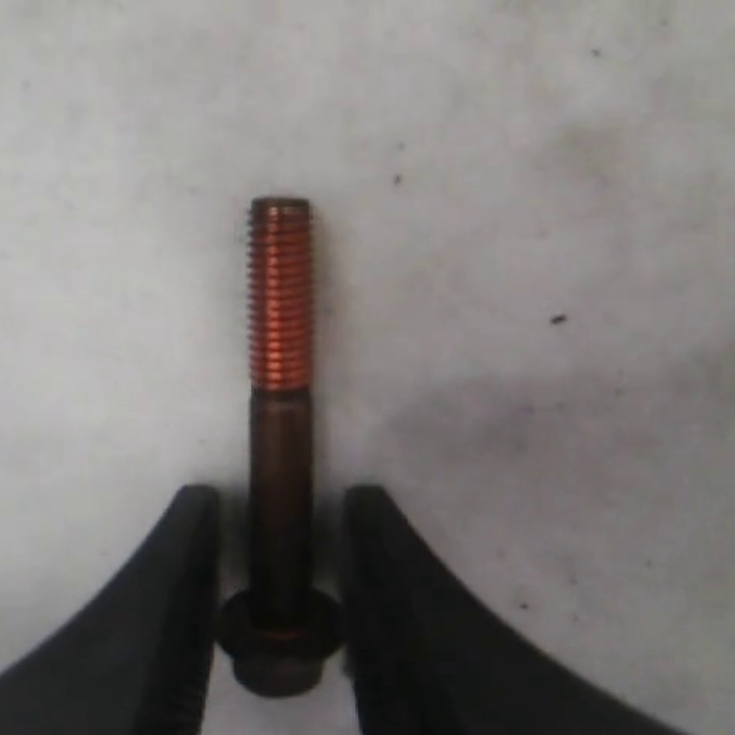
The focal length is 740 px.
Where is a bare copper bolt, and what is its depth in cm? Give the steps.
Pixel: (279, 627)
Edge pixels: (280, 198), (280, 695)
Size in the image = 695 - 198 = 497 px
Real size: about 7.2 cm
Depth = focal length * real size / size in the image = 740 * 7.2 / 497 = 10.7 cm
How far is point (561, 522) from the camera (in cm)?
12.1
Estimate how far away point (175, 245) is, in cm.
11.1
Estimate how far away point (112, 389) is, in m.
0.118
